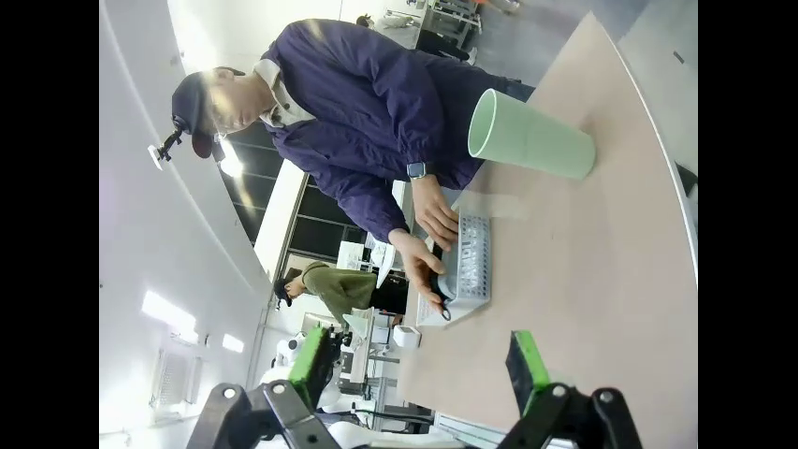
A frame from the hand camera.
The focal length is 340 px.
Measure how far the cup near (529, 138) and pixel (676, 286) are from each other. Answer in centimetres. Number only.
22.6

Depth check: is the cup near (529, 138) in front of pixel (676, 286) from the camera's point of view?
Nope

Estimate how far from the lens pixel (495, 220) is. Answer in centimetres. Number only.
65.4

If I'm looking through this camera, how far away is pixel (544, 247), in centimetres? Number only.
47.2

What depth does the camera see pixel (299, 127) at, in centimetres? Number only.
78.9

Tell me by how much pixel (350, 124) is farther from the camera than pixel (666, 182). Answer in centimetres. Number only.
51.3

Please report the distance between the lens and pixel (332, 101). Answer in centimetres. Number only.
73.1

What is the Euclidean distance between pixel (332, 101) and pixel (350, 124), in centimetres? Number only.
7.1

